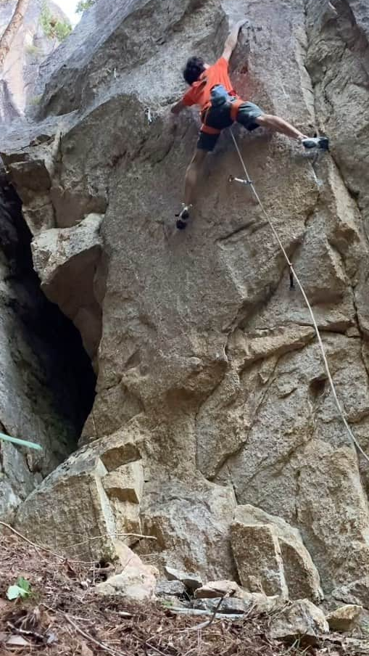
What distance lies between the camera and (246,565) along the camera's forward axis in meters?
5.56

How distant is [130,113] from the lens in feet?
26.6

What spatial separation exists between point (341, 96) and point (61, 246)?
3530 mm

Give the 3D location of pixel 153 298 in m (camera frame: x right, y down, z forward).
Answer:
(-0.32, -0.31, 7.27)

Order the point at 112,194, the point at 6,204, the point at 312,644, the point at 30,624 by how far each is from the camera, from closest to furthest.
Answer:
the point at 30,624, the point at 312,644, the point at 112,194, the point at 6,204

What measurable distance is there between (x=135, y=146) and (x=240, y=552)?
4653mm

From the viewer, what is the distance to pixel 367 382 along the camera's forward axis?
6244 millimetres

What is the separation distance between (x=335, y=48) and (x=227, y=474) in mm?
4505

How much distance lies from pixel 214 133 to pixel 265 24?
1674 millimetres

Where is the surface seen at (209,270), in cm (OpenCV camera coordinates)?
(25, -58, 696)

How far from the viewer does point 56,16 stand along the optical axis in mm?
26824

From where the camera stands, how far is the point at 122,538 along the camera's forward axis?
607cm

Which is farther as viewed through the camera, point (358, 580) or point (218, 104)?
point (218, 104)

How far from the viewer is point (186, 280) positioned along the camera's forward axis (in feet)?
23.2

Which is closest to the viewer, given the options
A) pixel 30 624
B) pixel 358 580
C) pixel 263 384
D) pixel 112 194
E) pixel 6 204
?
pixel 30 624

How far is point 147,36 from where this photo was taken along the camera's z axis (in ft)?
28.7

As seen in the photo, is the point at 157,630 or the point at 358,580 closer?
the point at 157,630

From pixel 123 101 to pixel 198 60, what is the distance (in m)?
1.30

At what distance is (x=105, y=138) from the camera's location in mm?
8353

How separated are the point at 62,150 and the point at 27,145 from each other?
0.51 meters

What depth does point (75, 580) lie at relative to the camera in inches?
154

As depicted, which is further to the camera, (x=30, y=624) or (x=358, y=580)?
(x=358, y=580)

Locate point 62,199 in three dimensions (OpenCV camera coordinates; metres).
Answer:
(-1.51, -1.59, 8.61)
